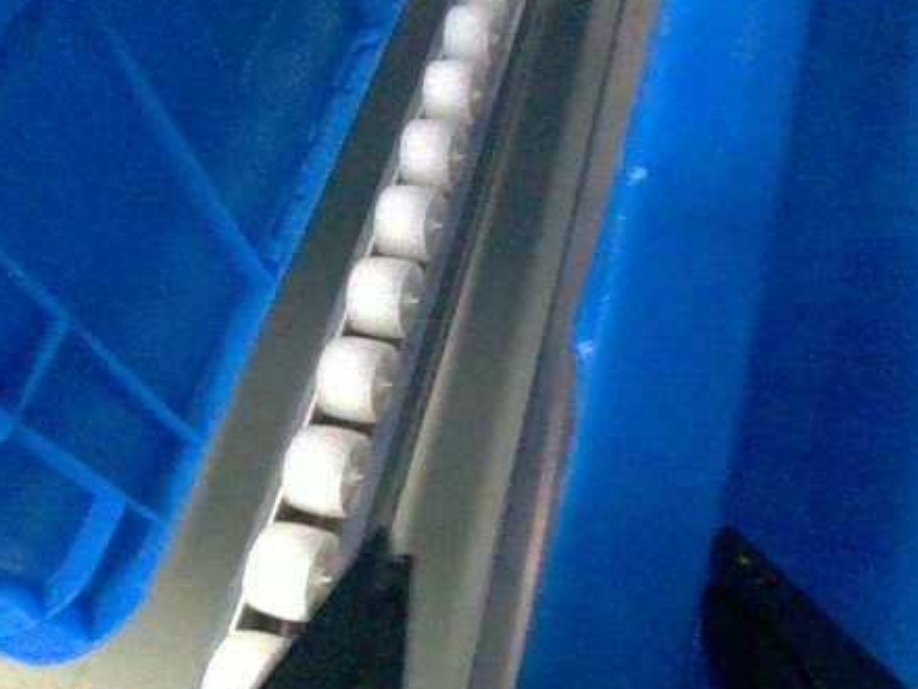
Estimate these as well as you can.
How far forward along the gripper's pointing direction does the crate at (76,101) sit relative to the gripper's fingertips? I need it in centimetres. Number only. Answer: 14.8
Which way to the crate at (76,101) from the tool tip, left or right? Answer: left
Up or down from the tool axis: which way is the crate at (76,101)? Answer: up
